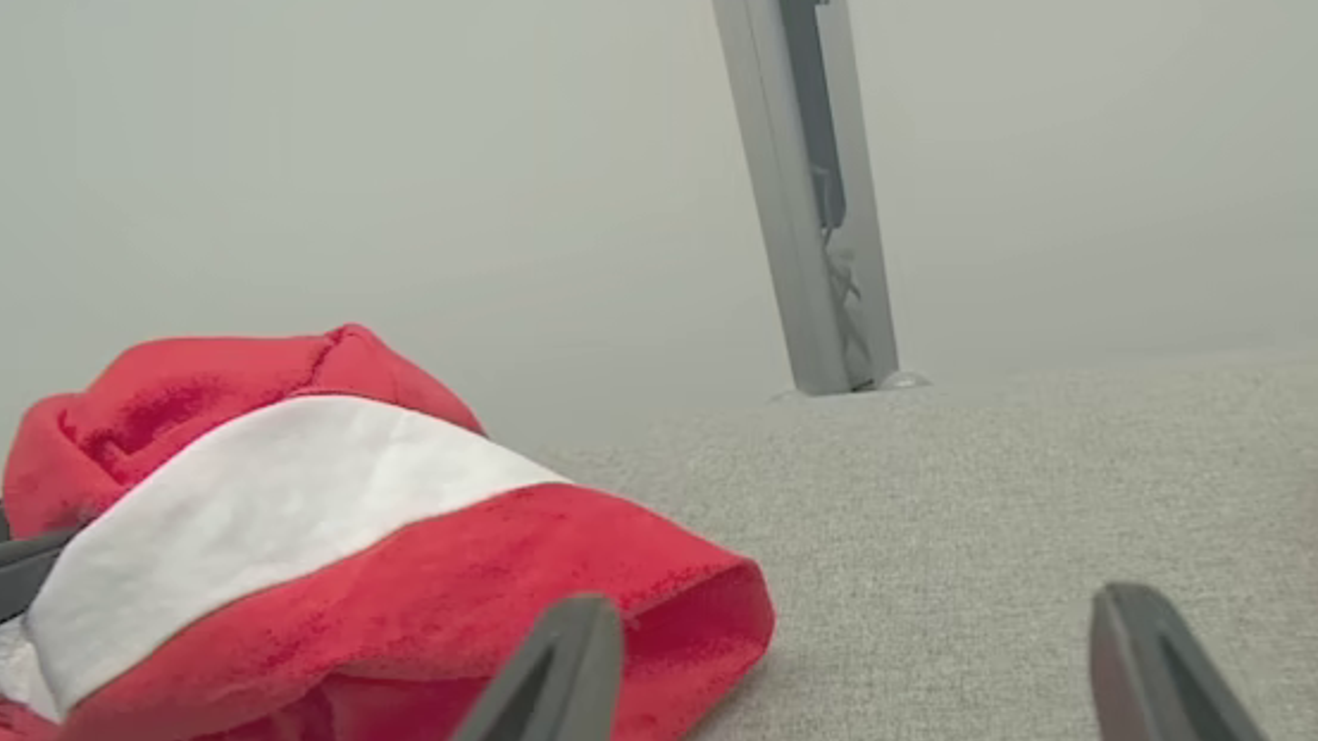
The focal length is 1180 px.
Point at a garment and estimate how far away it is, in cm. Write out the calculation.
Location: (315, 565)
Endpoints: (24, 614), (725, 550)
Apparent span = sqrt((725 - 24)^2 + (614 - 550)^2) = 704 px
True span ≈ 13.4 cm
Distance = focal length * true span / apparent span = 1180 * 13.4 / 704 = 22.5 cm
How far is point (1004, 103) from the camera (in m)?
0.661
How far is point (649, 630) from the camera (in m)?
0.261
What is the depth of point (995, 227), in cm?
69.7
